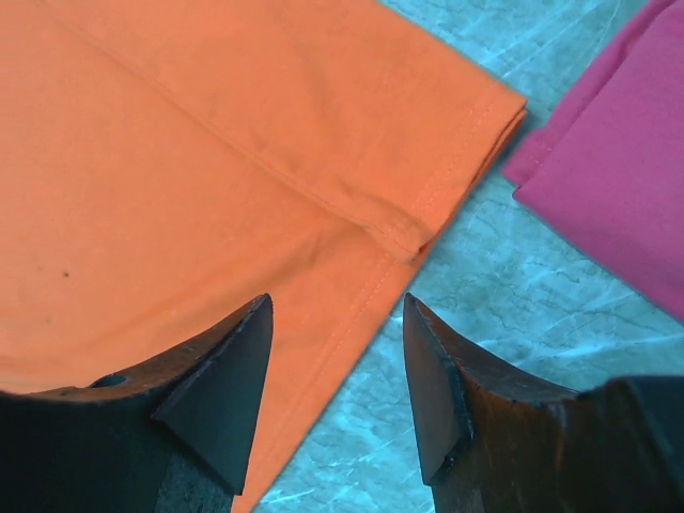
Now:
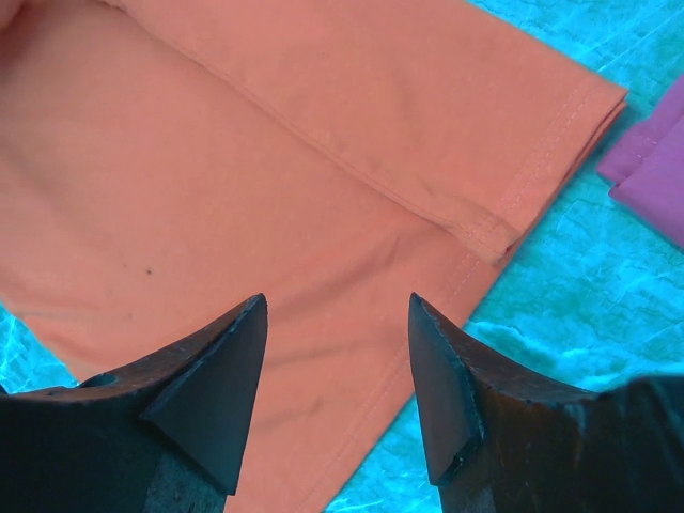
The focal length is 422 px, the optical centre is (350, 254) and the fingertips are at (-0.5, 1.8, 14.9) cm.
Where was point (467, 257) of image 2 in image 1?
[385, 256]
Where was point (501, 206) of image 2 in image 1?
[416, 207]
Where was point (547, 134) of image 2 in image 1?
[456, 138]
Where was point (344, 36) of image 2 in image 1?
[260, 33]
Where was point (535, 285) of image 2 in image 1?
[449, 281]
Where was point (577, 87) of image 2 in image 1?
[483, 93]
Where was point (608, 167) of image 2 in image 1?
[512, 170]
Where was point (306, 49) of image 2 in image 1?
[221, 44]
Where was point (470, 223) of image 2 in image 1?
[386, 224]
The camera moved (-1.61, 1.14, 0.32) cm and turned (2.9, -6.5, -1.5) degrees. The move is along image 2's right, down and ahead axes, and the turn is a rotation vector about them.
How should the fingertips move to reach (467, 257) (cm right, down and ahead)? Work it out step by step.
Same point in image 1: (385, 256)
Lens distortion: small
Corrected for the turn = (385, 256) rotated by (-2.9, 6.5, 1.5) degrees = (434, 279)
Disparity in x = 434 - 467 = -33 px
Pixels from centre = 434 - 350 = 84 px
Depth = (focal length * move right - pixels from centre * move ahead) / disparity = (422 * (-1.61) - 84 * 0.32) / (-33) = (-679.42 - 26.88) / (-33) = -706.3 / (-33) = 21.4 cm
Right of the camera = (x - centre x) * depth / focal length = (467 - 350) * 21.4 / 422 = 5.9 cm
Down from the camera = (y - centre y) * depth / focal length = (257 - 254) * 21.4 / 422 = 0.2 cm
Offset = (right, down, depth) - fingertips = (5.9, 0.2, 21.4) - (-0.5, 1.8, 14.9) = (6.4, -1.6, 6.5) cm
Would closing now pinch that exact spot? no
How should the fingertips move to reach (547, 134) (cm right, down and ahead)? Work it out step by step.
Same point in image 1: (456, 138)
Lens distortion: small
Corrected for the turn = (456, 138) rotated by (-2.9, 6.5, 1.5) degrees = (510, 160)
Disparity in x = 510 - 547 = -37 px
Pixels from centre = 510 - 350 = 160 px
Depth = (focal length * move right - pixels from centre * move ahead) / disparity = (422 * (-1.61) - 160 * 0.32) / (-37) = (-679.42 - 51.2) / (-37) = -730.62 / (-37) = 19.7 cm
Right of the camera = (x - centre x) * depth / focal length = (547 - 350) * 19.7 / 422 = 9.2 cm
Down from the camera = (y - centre y) * depth / focal length = (134 - 254) * 19.7 / 422 = -5.6 cm
Offset = (right, down, depth) - fingertips = (9.2, -5.6, 19.7) - (-0.5, 1.8, 14.9) = (9.7, -7.4, 4.8) cm
Would closing now pinch that exact spot? no
